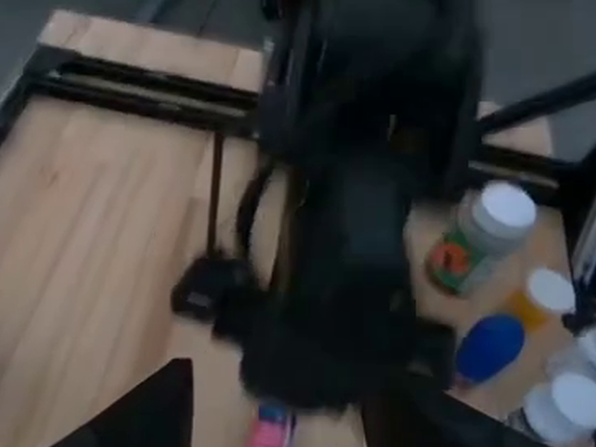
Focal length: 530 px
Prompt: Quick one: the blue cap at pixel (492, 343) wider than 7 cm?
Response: No

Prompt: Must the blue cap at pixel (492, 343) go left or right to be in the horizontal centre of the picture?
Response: Left

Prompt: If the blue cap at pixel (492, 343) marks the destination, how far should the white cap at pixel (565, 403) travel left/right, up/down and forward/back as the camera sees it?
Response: Left: 5 cm / up: 5 cm / forward: 1 cm

